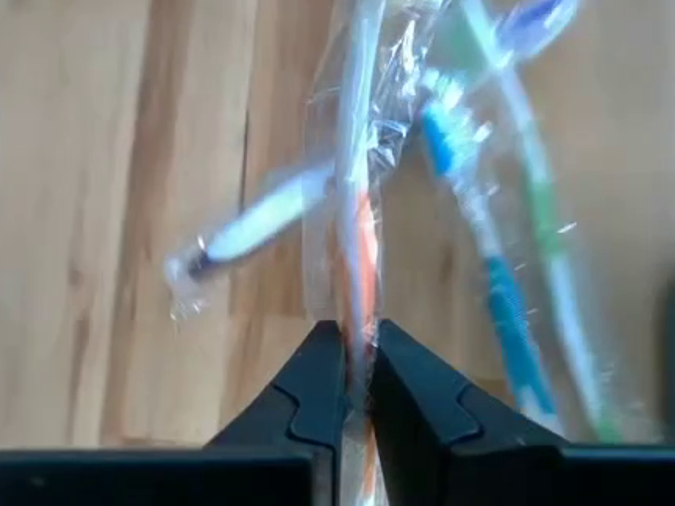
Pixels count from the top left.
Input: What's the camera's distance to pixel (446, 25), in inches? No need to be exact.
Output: 8 in.
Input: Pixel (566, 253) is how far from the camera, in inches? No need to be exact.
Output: 8 in.
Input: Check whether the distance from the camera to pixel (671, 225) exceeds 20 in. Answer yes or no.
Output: No.
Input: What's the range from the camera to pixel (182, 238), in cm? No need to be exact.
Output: 19 cm.
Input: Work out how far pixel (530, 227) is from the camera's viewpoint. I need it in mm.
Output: 199 mm.
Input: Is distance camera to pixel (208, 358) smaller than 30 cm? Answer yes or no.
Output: Yes.
